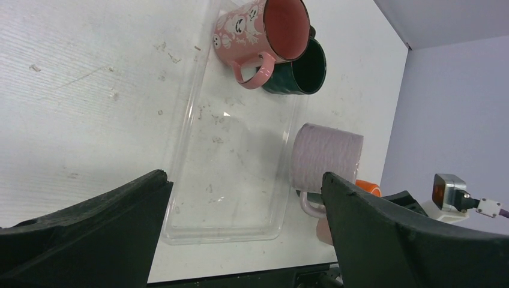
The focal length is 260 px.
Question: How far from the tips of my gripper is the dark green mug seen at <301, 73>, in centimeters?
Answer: Approximately 36.0 cm.

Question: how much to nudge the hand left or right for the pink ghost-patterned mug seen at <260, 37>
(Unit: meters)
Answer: 0.012 m right.

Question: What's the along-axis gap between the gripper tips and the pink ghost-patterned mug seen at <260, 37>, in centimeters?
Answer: Approximately 21.9 cm.

